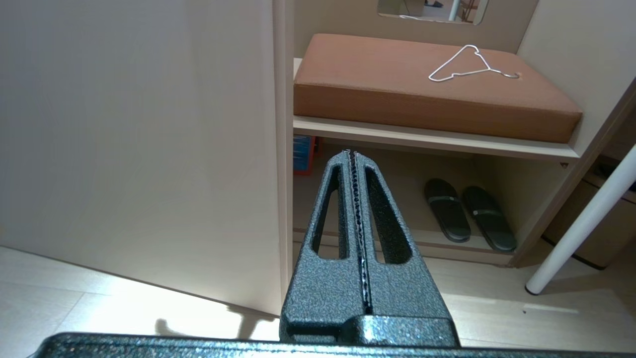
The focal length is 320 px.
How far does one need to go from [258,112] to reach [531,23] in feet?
3.314

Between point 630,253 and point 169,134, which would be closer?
point 169,134

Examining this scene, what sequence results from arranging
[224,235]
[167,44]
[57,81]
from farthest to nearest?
1. [224,235]
2. [57,81]
3. [167,44]

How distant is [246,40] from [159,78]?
0.534ft

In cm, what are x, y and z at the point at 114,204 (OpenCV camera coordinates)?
(-44.6, 5.8, 69.8)

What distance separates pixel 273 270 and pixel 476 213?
0.692 metres

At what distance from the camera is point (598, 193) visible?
707 millimetres

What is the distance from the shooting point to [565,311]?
2.894ft

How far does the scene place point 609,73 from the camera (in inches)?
26.67

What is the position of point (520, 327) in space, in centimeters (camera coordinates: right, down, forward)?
(54.5, 40.1, 84.7)

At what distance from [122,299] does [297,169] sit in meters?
0.637

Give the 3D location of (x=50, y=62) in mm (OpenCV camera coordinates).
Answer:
(-428, -185, 510)

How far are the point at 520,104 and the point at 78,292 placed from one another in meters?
1.220

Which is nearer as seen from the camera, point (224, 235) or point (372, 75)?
point (224, 235)

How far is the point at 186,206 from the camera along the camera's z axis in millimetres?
647

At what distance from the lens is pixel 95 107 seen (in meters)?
0.545

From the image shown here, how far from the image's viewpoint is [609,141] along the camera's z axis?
0.715 meters

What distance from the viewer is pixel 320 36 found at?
1032mm

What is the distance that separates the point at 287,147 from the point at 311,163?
60.5 cm

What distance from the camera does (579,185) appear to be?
873mm

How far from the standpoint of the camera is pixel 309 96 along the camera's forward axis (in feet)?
2.530

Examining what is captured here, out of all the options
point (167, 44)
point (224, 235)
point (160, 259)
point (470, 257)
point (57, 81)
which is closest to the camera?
point (167, 44)

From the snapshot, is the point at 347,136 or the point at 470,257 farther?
the point at 470,257
